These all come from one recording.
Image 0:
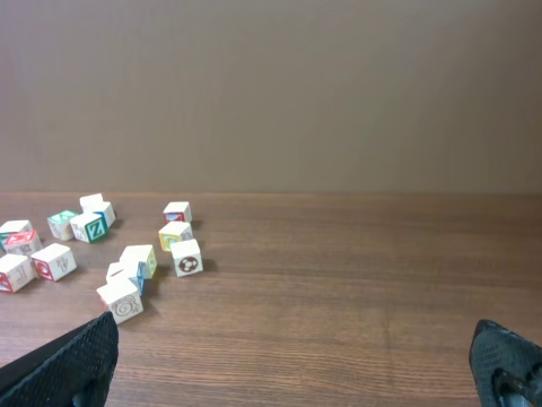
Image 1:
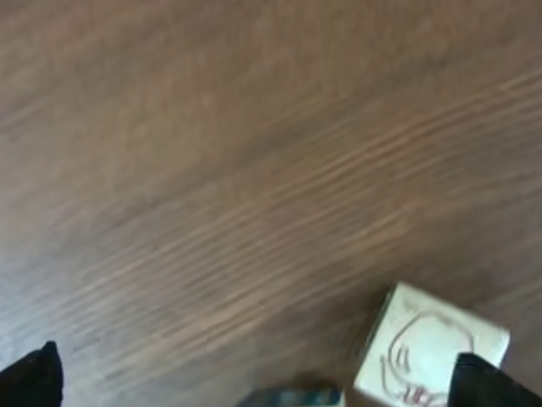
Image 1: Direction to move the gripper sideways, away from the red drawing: left.
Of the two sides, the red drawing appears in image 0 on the left.
